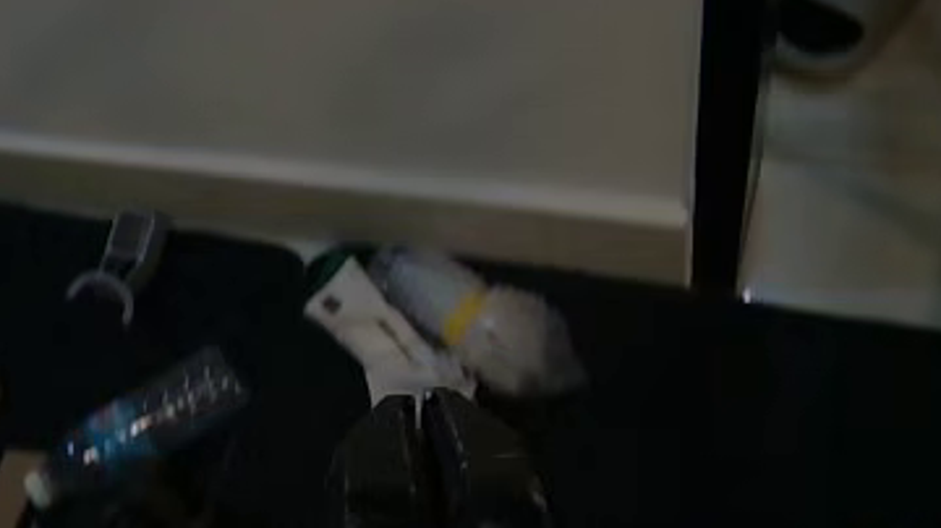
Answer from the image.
<question>Looking at this picture, how long is the plastic bottle seen at (x=197, y=393) (inches)?</question>
<answer>My estimate is 6.9 inches.</answer>
<question>Width of the plastic bottle seen at (x=197, y=393) please. Answer in inches.</question>
<answer>Looks like 2.0 inches.</answer>
<question>Find the distance between the plastic bottle seen at (x=197, y=393) and the camera. Answer in inches.</question>
<answer>Approximately 31.4 inches.</answer>
